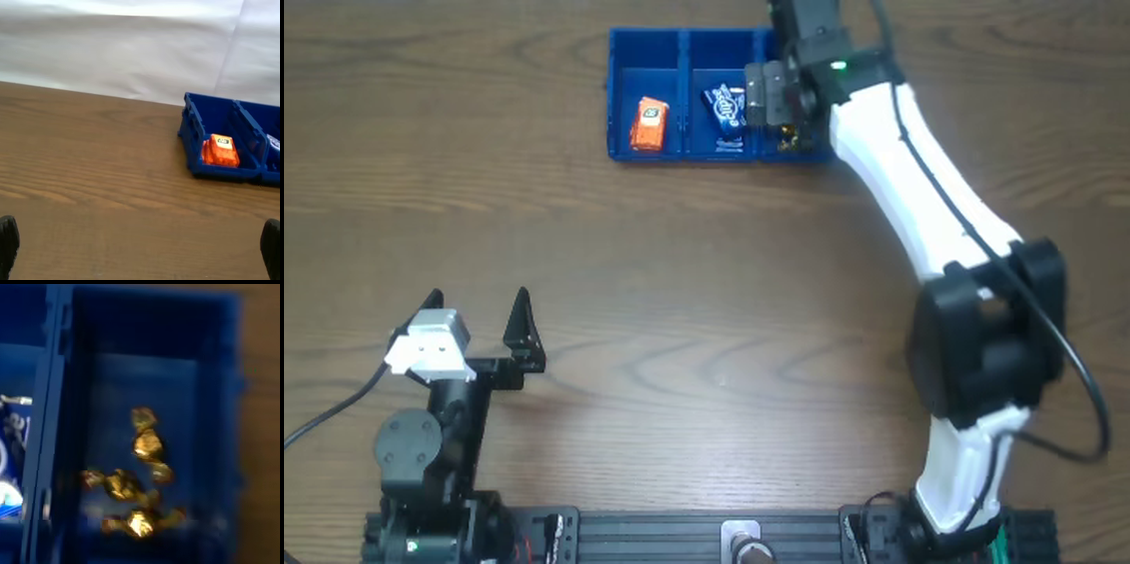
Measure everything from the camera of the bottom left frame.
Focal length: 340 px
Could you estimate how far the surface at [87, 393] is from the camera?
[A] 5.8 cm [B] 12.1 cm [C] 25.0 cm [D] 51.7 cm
[C] 25.0 cm

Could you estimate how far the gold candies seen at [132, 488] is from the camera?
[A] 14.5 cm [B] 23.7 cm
[B] 23.7 cm

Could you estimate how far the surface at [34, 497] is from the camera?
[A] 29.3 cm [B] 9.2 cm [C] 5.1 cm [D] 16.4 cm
[D] 16.4 cm

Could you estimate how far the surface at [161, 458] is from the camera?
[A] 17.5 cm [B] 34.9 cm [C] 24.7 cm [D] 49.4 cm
[C] 24.7 cm

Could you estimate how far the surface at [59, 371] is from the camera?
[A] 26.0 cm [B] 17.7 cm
[B] 17.7 cm

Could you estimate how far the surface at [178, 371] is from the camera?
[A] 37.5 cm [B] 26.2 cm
[B] 26.2 cm

